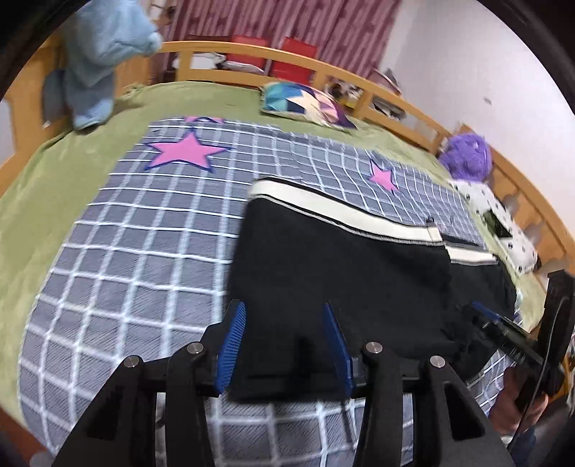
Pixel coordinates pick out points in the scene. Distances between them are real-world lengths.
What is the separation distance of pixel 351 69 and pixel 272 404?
9.039 feet

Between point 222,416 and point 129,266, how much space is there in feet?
0.542

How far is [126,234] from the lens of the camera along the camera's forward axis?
20.8cm

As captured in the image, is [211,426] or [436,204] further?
[436,204]

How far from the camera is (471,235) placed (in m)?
0.512

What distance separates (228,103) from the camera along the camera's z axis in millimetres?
640

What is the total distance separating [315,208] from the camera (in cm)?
26.5

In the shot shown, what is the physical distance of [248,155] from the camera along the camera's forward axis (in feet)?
1.305

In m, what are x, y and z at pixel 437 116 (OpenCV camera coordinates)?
(1.299, -1.130, 1.277)

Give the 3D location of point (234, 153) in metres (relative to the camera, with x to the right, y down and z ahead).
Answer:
(-0.096, -0.185, 0.392)

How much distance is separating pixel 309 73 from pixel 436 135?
1347mm

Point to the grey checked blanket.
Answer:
[137,230]

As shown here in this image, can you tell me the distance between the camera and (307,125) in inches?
26.09

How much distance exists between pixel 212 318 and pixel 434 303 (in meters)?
0.272

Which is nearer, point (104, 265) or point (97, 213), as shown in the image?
point (104, 265)

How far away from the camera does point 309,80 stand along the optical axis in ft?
5.531

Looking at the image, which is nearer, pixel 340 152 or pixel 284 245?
pixel 284 245

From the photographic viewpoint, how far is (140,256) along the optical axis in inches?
7.76
